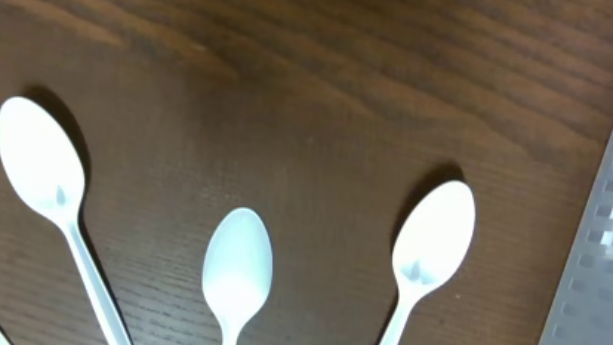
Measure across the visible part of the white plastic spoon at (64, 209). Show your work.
Actual span ≈ 14.1 cm
Edge pixels: (9, 99), (131, 342)
Span in pixels = √((131 - 9)² + (342 - 99)²) = 272 px
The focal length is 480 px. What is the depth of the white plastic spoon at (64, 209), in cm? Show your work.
Depth = focal length × actual span / span in pixels = 480 × 14.1 / 272 = 24.9 cm
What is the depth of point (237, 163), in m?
0.26
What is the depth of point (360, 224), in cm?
26.2
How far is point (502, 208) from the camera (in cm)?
26.3
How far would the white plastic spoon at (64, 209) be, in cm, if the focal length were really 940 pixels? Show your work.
Depth = focal length × actual span / span in pixels = 940 × 14.1 / 272 = 48.7 cm
